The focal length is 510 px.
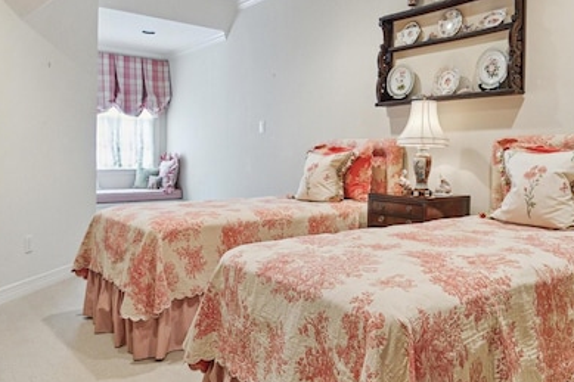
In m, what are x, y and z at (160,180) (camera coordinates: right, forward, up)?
(-1.75, 7.30, 0.16)

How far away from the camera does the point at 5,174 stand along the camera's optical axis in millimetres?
3842

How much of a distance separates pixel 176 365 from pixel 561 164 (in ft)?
7.14

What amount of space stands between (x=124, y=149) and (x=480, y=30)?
5.95 m

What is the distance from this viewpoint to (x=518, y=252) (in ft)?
5.73

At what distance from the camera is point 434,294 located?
1.34 metres

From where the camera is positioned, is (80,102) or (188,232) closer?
(188,232)

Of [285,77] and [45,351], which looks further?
[285,77]

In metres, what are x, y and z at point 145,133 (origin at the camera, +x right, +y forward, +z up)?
(-2.09, 7.81, 0.87)

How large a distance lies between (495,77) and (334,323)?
2.28 m

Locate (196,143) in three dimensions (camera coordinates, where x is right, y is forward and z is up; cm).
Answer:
(-115, 675, 63)

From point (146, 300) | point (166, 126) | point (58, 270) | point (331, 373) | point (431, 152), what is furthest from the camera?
point (166, 126)

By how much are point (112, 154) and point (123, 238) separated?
16.7ft

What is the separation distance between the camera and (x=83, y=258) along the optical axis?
3.39 m

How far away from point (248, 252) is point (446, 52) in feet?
7.50

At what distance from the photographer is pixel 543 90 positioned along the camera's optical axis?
2814mm

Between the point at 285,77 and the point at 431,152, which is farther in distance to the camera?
the point at 285,77

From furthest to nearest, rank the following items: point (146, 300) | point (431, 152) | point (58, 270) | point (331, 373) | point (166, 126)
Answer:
point (166, 126) > point (58, 270) > point (431, 152) > point (146, 300) > point (331, 373)

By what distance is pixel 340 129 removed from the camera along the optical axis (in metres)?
4.31

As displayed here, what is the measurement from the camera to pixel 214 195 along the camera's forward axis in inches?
249

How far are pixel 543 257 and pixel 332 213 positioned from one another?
1.77m

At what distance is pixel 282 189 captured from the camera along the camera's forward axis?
5063mm

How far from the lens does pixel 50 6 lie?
13.6ft
